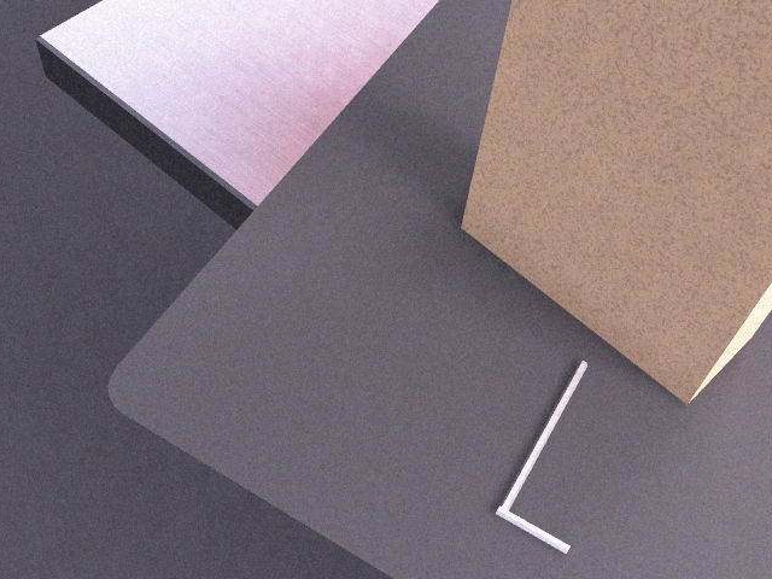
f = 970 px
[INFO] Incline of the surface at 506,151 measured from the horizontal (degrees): 90
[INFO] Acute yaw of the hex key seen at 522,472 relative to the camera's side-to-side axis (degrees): 60
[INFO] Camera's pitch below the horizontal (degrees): 54
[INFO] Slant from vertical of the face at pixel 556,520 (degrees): 90
